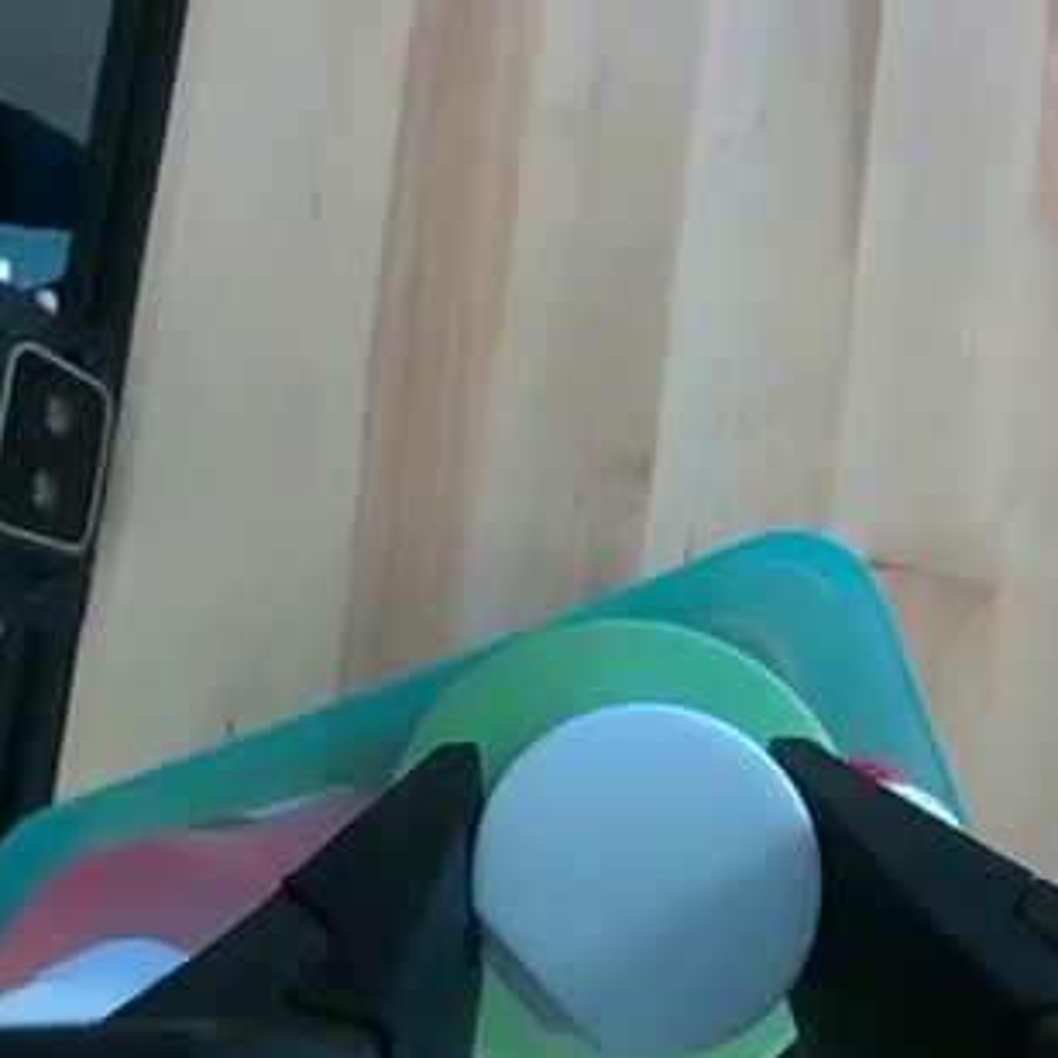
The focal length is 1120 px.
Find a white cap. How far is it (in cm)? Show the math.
Position in the image: (650, 860)
Edges: (647, 705), (647, 1056)
Size in pixels = 1056 - 705 = 351 px
Physical size ~ 2.7 cm
Depth = focal length * physical size / size in pixels = 1120 * 2.7 / 351 = 8.6 cm
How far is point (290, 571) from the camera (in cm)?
28.7
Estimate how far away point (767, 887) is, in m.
0.087
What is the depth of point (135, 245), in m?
0.298
